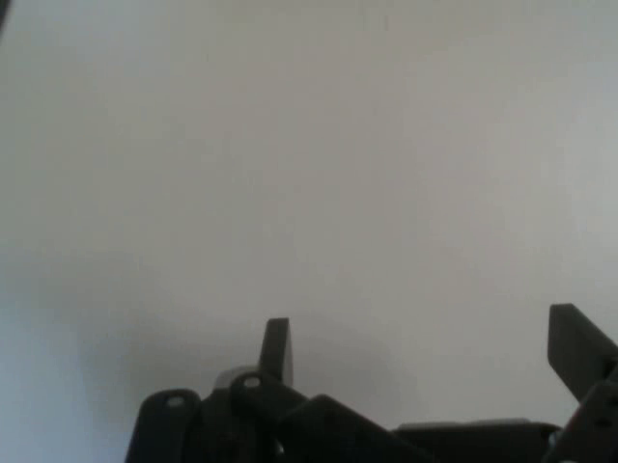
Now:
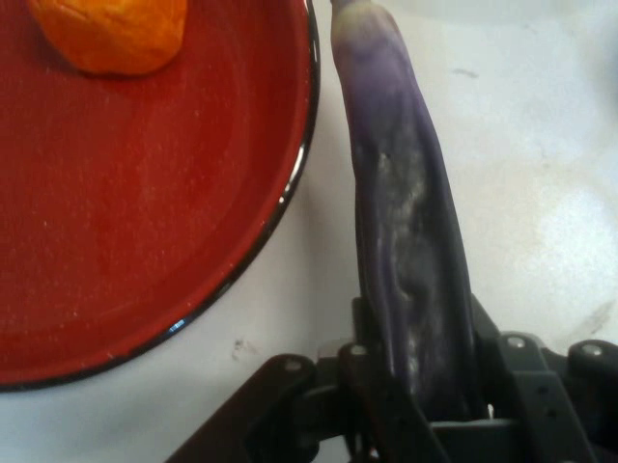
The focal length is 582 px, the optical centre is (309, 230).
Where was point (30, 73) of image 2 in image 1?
out of view
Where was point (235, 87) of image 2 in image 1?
out of view
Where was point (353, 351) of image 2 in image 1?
on the gripper
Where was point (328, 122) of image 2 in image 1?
out of view
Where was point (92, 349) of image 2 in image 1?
out of view
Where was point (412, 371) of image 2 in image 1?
out of view
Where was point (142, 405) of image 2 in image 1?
out of view
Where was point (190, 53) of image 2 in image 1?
out of view
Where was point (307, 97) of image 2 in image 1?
out of view
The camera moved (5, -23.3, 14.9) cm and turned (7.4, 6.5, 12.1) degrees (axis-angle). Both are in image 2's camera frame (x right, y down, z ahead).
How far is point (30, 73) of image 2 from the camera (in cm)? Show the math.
In image 1: out of view, so can't triangulate
Depth by eye ≈ 26.3 cm
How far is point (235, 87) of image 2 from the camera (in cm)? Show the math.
In image 1: out of view, so can't triangulate
Depth by eye ≈ 25.9 cm
